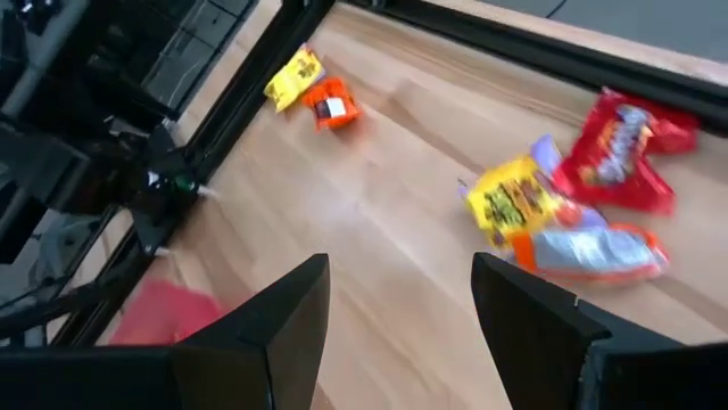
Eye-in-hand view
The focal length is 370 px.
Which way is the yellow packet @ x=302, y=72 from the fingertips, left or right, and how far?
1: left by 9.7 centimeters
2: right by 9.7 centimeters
1
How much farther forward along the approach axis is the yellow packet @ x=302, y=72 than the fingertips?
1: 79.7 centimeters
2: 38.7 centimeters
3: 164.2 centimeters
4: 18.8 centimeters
2
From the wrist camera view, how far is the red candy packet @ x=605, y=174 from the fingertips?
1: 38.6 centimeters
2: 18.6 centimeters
2
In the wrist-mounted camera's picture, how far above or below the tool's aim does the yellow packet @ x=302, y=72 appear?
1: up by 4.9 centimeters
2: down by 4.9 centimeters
1
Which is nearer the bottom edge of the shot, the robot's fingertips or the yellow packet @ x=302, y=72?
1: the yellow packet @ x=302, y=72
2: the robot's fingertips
2
